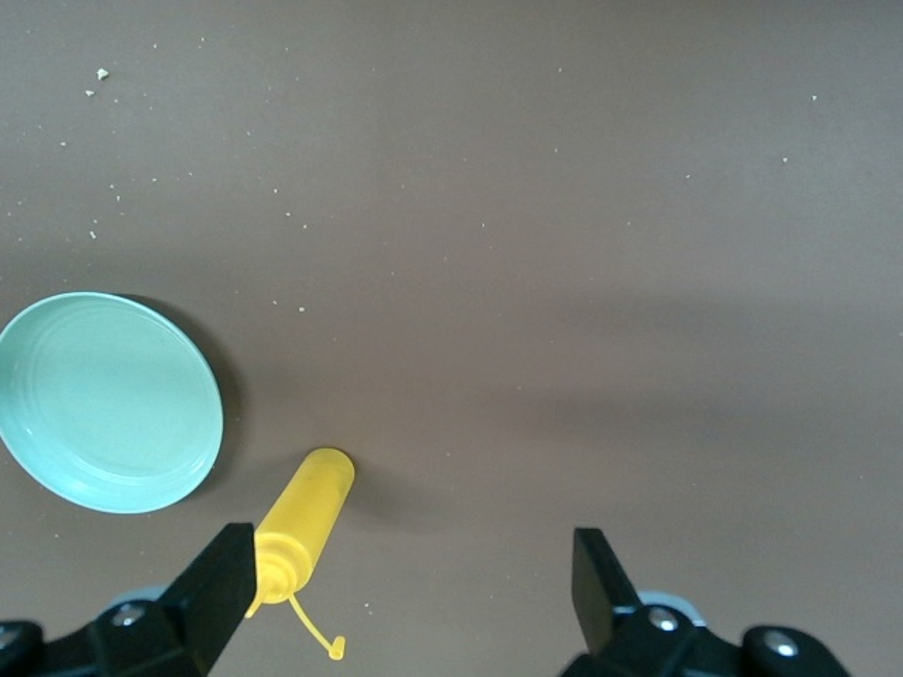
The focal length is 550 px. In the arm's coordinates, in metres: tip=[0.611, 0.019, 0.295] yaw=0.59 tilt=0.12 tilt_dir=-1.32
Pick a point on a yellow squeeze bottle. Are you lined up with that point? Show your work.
Yellow squeeze bottle: pixel (292, 532)
Going straight down, the gripper lands at: (452, 333)
Offset right in the picture ≈ -0.105 m
Offset up in the picture ≈ -0.112 m
Picture right, in the arm's axes = (cos(yaw), sin(yaw)) = (cos(0.59), sin(0.59)) = (0.831, 0.556)
Picture up, in the arm's axes = (-sin(yaw), cos(yaw)) = (-0.556, 0.831)
Move = offset right · picture right + offset up · picture up = -0.105 · (0.831, 0.556) + (-0.112) · (-0.556, 0.831) = (-0.025, -0.151) m
Target = tip + move = (0.611, 0.019) + (-0.025, -0.151) = (0.586, -0.132) m
Length of the move = √((-0.025)² + (-0.151)²) = 0.153 m
Lined up (within 0.02 m)? 0.153 ≥ 0.02, so no
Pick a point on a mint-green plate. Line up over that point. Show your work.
Mint-green plate: pixel (110, 408)
Going straight down, the gripper lands at: (452, 333)
Offset right in the picture ≈ -0.302 m
Offset up in the picture ≈ -0.067 m
Picture right, in the arm's axes = (cos(yaw), sin(yaw)) = (cos(0.59), sin(0.59)) = (0.831, 0.556)
Picture up, in the arm's axes = (-sin(yaw), cos(yaw)) = (-0.556, 0.831)
Move = offset right · picture right + offset up · picture up = -0.302 · (0.831, 0.556) + (-0.067) · (-0.556, 0.831) = (-0.214, -0.224) m
Target = tip + move = (0.611, 0.019) + (-0.214, -0.224) = (0.397, -0.205) m
Length of the move = √((-0.214)² + (-0.224)²) = 0.310 m
Lined up before the move (within 0.02 m)? 0.310 ≥ 0.02, so no
